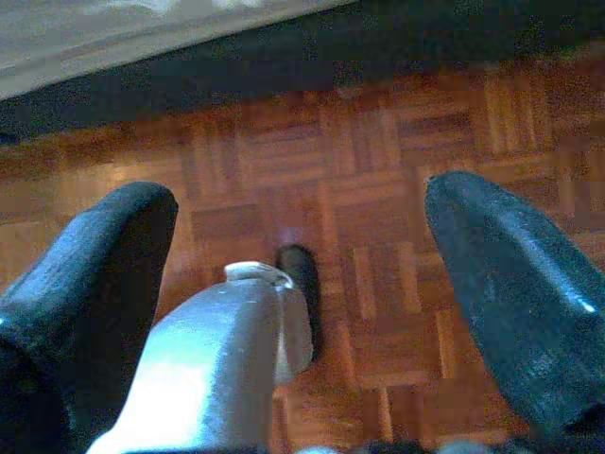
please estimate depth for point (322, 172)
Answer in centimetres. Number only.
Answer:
64
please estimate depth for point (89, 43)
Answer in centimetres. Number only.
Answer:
36
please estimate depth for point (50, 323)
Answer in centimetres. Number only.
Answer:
5
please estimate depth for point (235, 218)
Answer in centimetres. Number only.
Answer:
65
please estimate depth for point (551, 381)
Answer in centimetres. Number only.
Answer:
6
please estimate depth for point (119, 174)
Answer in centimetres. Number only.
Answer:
65
